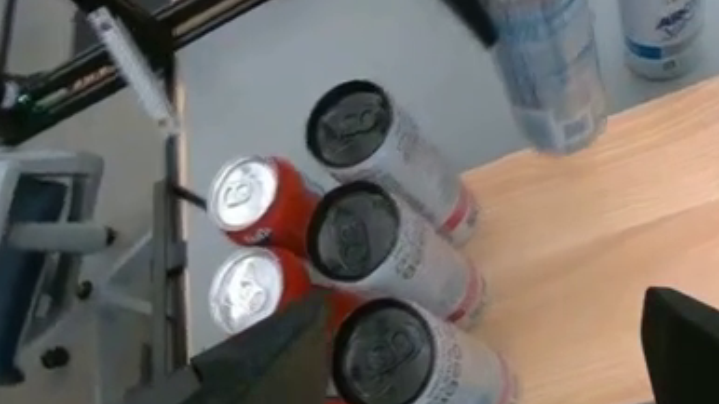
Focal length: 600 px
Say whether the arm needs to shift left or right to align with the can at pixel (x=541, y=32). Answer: right
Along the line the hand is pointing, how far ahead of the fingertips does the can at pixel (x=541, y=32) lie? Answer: about 7.6 in
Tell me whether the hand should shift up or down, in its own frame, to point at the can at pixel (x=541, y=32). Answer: up
